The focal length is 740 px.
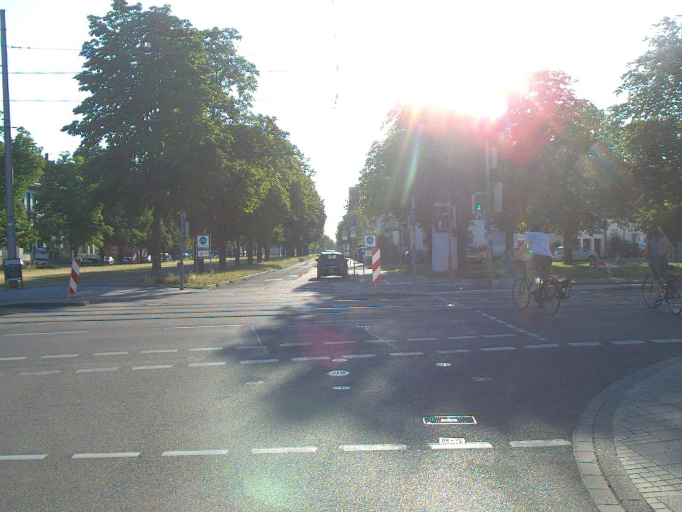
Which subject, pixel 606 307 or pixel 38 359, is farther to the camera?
pixel 606 307

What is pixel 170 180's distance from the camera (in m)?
36.0

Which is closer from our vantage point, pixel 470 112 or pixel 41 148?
pixel 470 112

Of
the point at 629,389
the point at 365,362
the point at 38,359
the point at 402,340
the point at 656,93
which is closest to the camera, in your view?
the point at 629,389

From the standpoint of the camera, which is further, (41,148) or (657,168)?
(41,148)

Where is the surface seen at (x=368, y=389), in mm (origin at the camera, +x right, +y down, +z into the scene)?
(300, 1403, 8200)

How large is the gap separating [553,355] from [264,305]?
10.4 meters

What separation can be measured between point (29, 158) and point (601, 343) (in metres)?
65.2

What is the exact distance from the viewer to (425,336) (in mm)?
12408

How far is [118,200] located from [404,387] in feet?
109

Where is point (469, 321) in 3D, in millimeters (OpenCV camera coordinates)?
(2479, 1211, 14232)

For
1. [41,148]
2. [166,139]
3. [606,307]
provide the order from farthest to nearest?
[41,148]
[166,139]
[606,307]

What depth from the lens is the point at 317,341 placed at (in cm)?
1196

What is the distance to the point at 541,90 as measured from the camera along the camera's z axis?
31.7m

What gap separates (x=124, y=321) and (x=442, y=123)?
24.5 meters

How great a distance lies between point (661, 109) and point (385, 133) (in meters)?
19.2

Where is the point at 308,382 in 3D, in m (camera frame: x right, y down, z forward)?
(-0.38, 1.40, 8.64)

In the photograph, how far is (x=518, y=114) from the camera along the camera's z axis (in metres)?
33.1

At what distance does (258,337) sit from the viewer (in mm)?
12860

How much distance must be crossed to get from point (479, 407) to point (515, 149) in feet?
92.7

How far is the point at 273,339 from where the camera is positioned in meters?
12.5

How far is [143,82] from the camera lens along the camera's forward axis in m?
39.2

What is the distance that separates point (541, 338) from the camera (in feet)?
38.2
